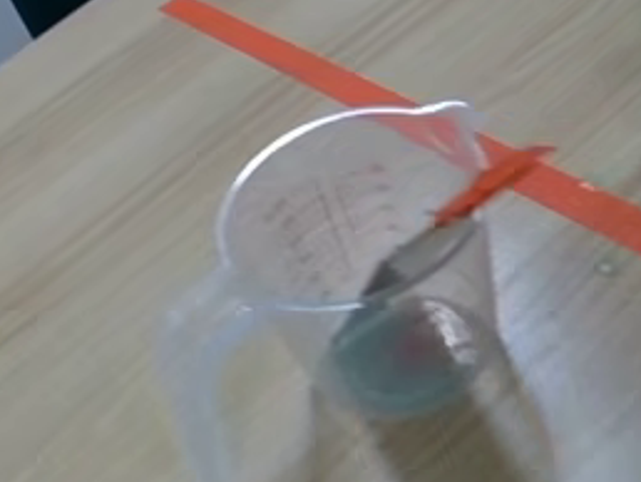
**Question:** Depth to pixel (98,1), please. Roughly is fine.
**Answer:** About 0.68 m from the camera.

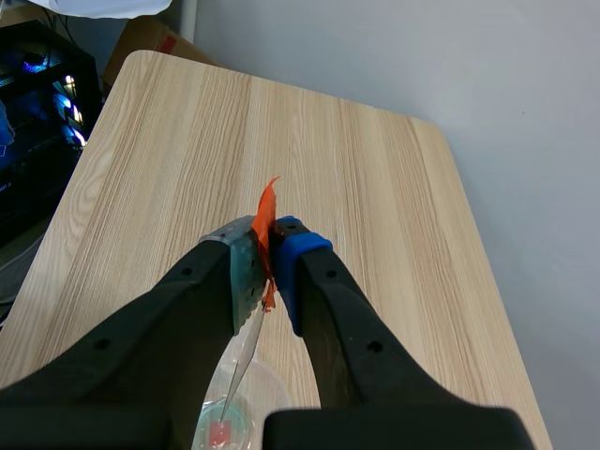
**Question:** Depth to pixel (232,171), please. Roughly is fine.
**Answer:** About 0.53 m from the camera.

